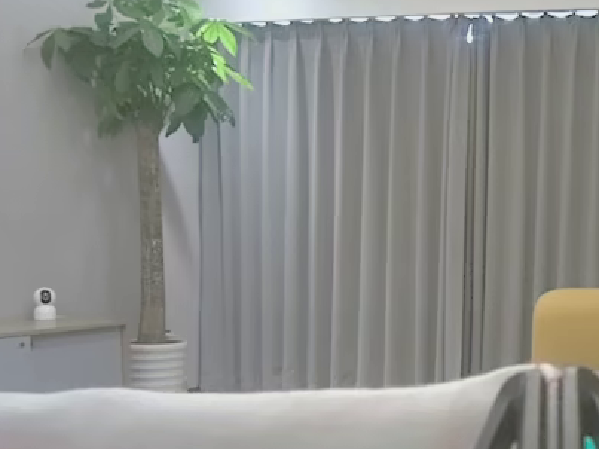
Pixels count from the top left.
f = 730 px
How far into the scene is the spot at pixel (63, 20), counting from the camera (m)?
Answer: Around 3.81 metres
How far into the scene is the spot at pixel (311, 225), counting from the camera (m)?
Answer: Around 4.30 metres
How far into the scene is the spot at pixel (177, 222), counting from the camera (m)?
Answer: Around 4.34 metres
